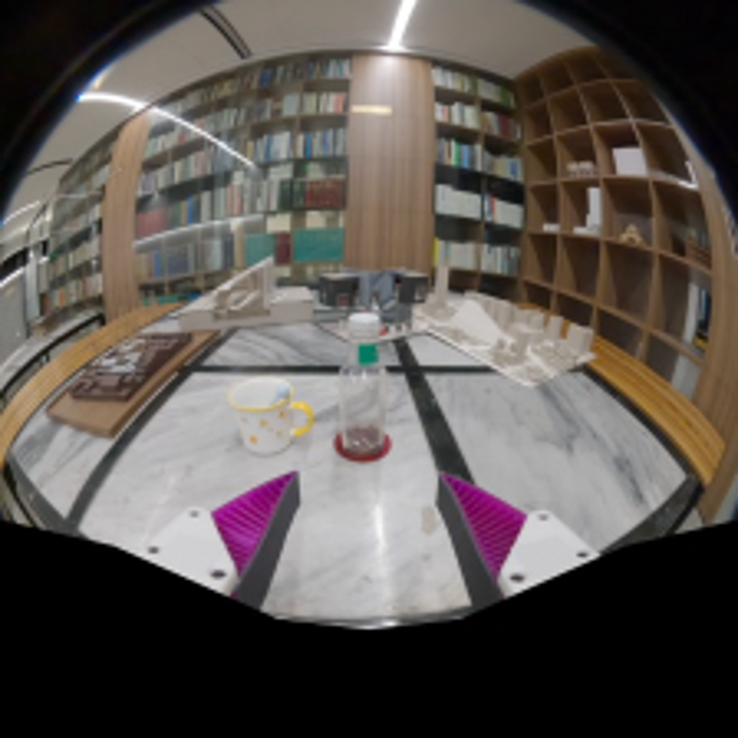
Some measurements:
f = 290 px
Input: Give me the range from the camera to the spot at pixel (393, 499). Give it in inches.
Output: Estimated at 13.8 inches.
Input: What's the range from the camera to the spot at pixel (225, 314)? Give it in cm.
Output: It's roughly 97.7 centimeters from the lens.
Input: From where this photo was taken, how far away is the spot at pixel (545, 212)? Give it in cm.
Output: 213.3 centimeters or so.
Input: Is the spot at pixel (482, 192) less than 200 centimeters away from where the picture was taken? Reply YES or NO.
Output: NO
